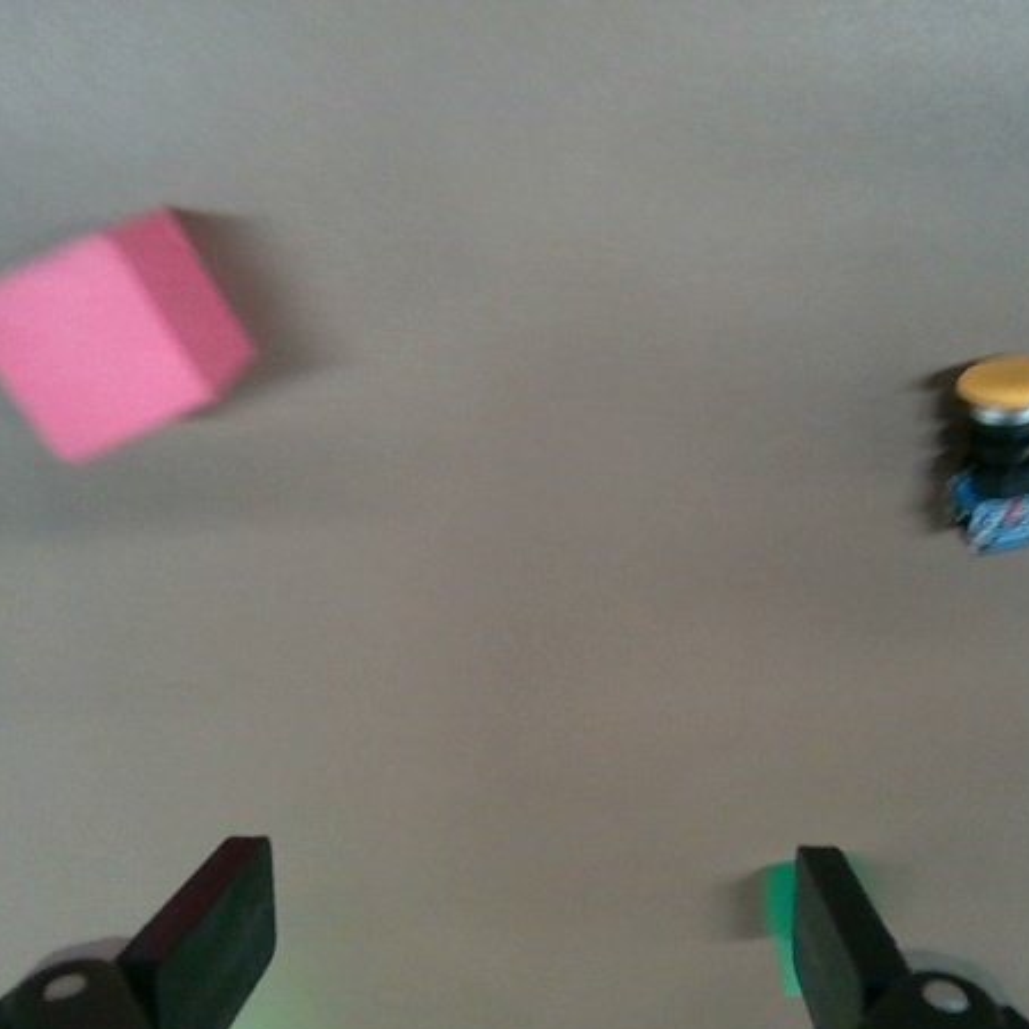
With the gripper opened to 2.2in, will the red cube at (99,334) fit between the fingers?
No.
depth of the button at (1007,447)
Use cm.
~36.1cm.
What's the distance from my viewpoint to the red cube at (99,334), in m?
~0.284m.
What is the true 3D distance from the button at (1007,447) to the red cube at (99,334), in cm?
~33.9cm.
